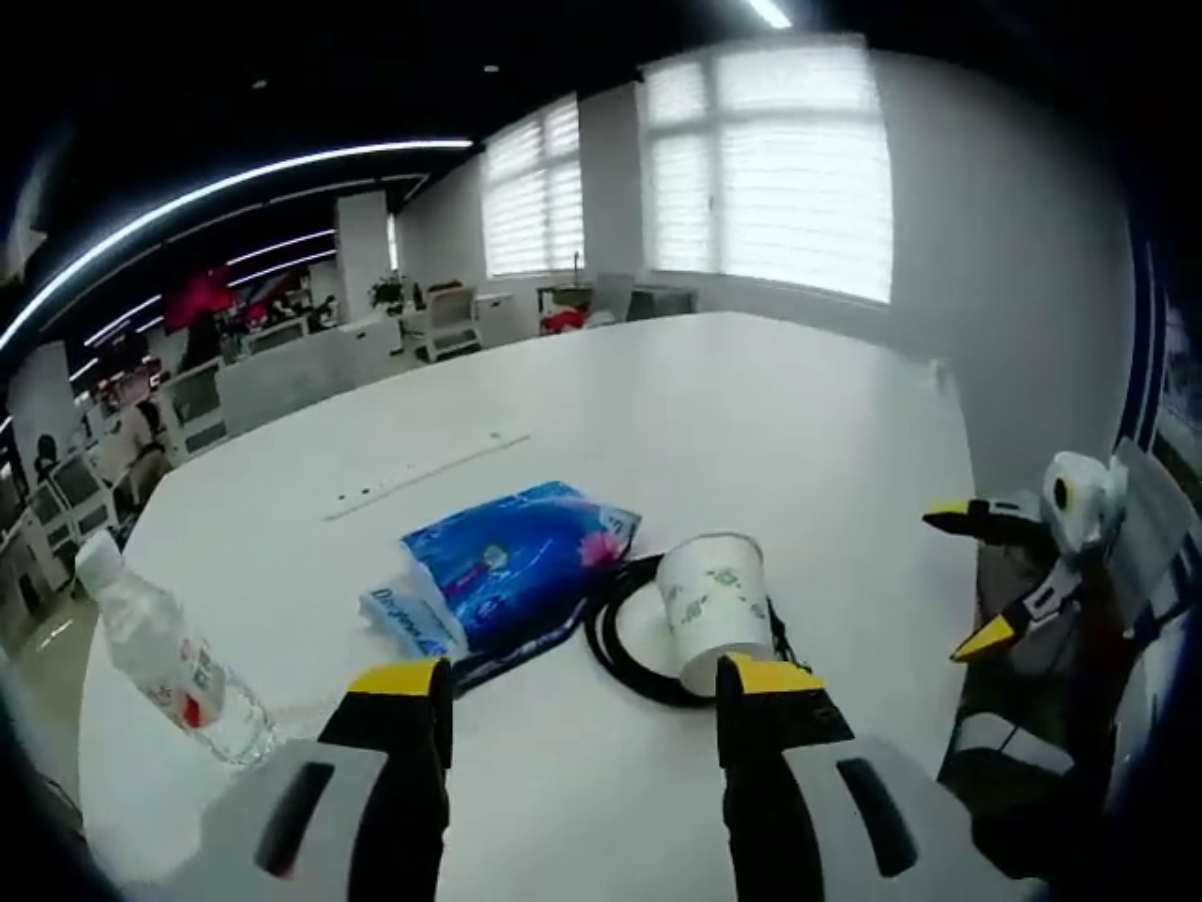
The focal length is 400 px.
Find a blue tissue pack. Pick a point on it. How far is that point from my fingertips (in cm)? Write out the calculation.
Where the fingertips would meet: at (586, 631), depth: about 12.4 cm
Blue tissue pack: at (491, 600), depth: about 23.6 cm
Ahead = object depth - fingertip depth = 23.6 - 12.4 = 11.2 cm
Right of the fingertips: about -6.3 cm
Down from the fingertips: about 2.6 cm
Straight-line distance = sqrt(ahead^2 + right^2 + down^2) = sqrt(11.2^2 + (-6.3)^2 + 2.6^2) = 13.1 cm
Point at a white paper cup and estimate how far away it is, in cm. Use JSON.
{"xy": [710, 577], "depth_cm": 22.0}
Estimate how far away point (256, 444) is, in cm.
64.8
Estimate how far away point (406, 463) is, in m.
0.51
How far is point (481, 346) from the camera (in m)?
2.96
